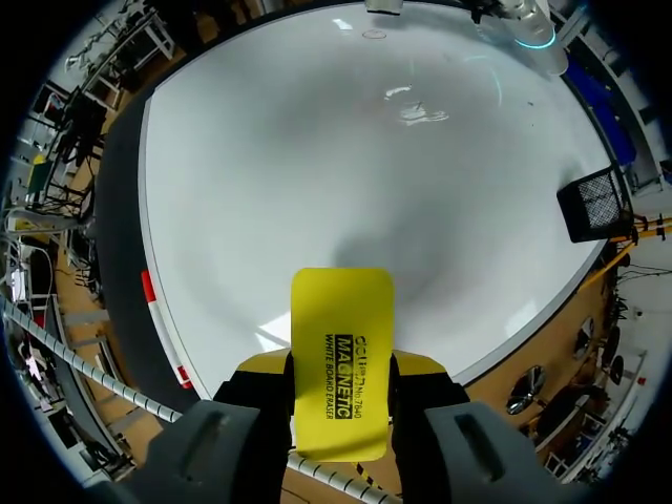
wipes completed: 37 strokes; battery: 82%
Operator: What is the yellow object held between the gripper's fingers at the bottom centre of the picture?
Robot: Eraser
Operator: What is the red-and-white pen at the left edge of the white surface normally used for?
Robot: Writing on a whiteboard
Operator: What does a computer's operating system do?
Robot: It manages the computer's hardware and lets other programs run on it.
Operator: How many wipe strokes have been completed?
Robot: 37 strokes have been completed.
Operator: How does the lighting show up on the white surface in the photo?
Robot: Bright reflections of light show up on the glossy white surface.
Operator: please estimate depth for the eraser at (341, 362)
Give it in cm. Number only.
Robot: 9.2
